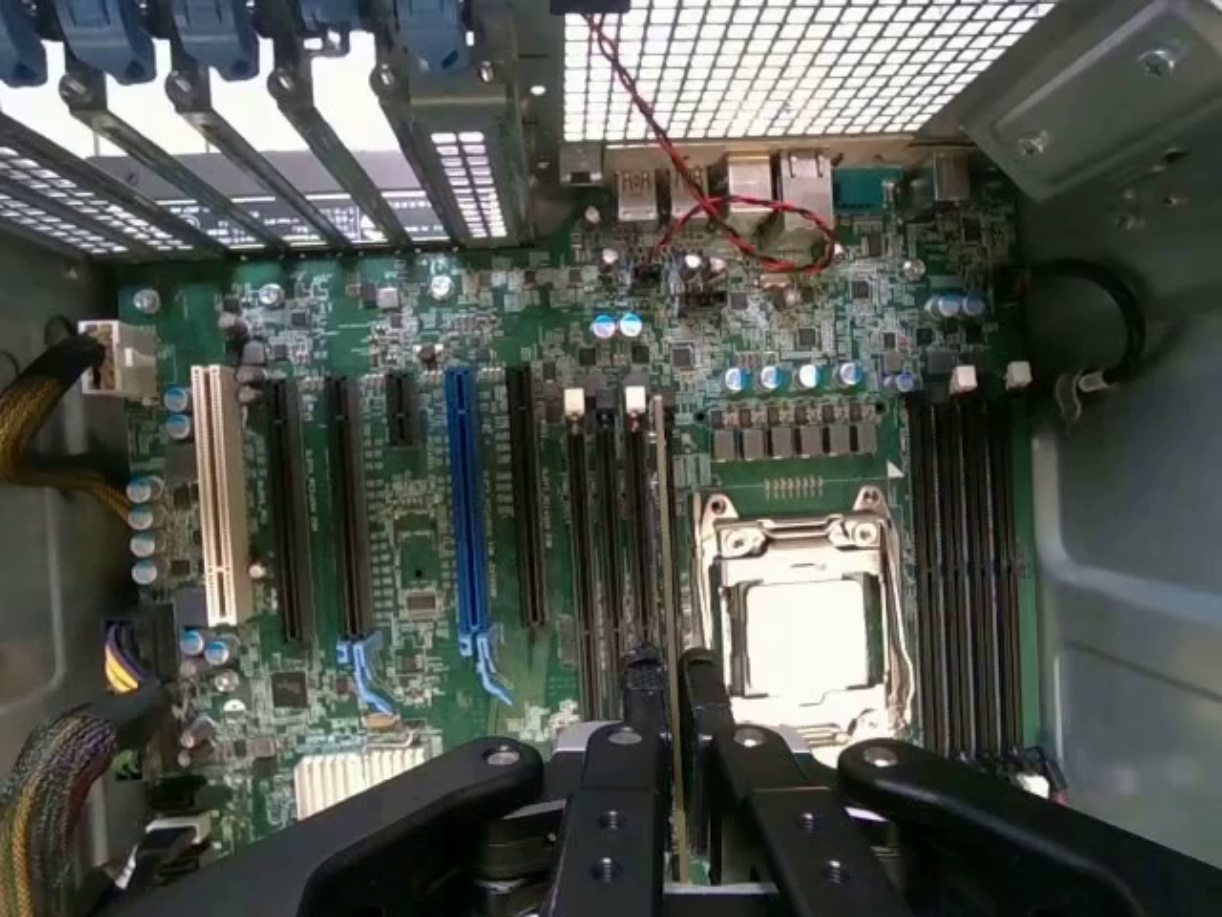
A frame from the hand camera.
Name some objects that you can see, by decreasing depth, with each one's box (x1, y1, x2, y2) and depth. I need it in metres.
1. green motherboard: [118, 168, 1022, 852], 0.271 m
2. black cable: [1029, 258, 1148, 386], 0.232 m
3. braided cable bundle: [0, 711, 118, 917], 0.178 m
4. red wire: [584, 15, 836, 273], 0.158 m

